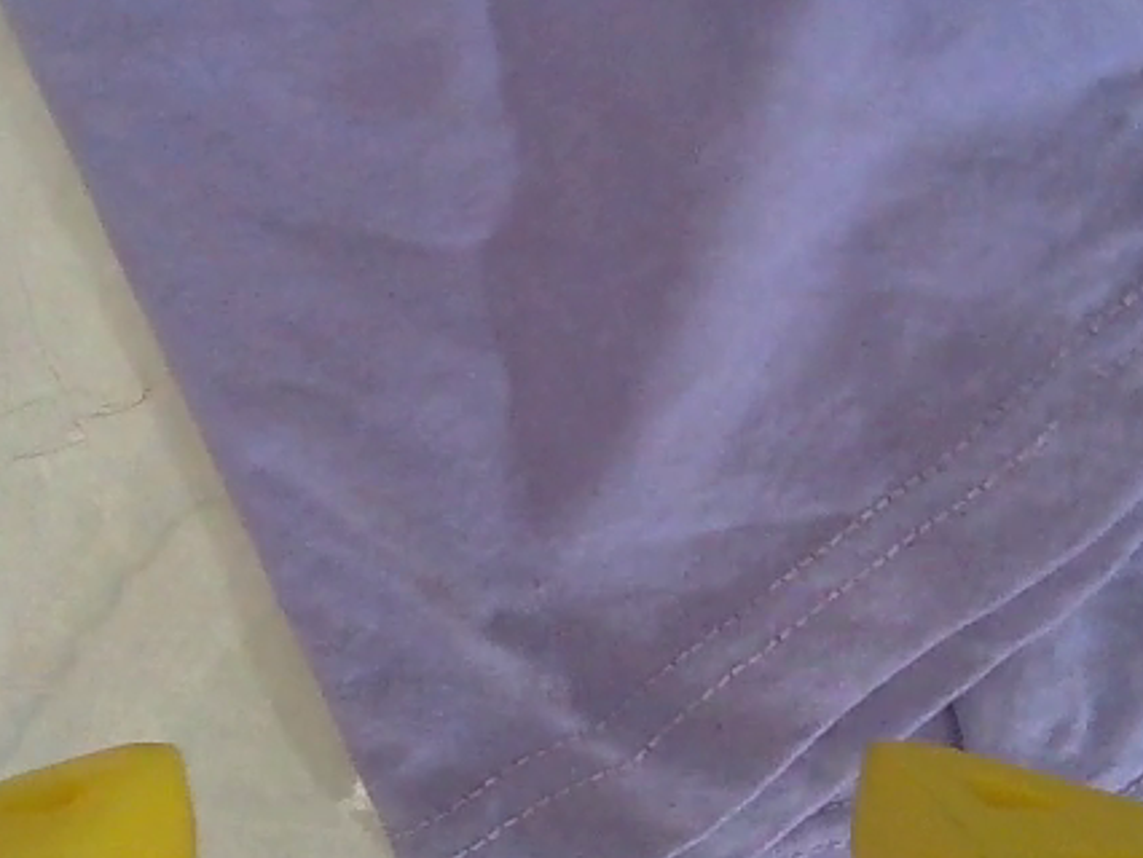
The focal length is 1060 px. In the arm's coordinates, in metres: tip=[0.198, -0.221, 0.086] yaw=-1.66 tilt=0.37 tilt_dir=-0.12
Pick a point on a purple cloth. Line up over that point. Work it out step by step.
Purple cloth: at (752, 237)
Going straight down, the gripper lands at: (514, 599)
Error right in the picture ≈ 0.035 m
Error up in the picture ≈ 0.053 m
Picture right, in the arm's axes = (cos(yaw), sin(yaw)) = (cos(-1.66), sin(-1.66)) = (-0.089, -0.996)
Picture up, in the arm's axes = (-sin(yaw), cos(yaw)) = (0.996, -0.089)
Move = error right · picture right + error up · picture up = 0.035 · (-0.089, -0.996) + 0.053 · (0.996, -0.089) = (0.050, -0.040) m
New position = tip + move = (0.198, -0.221) + (0.050, -0.040) = (0.248, -0.261) m
Length of the move = √(0.050² + (-0.040)²) = 0.064 m
Lined up before moving (within 0.02 m)? 0.064 ≥ 0.02, so no
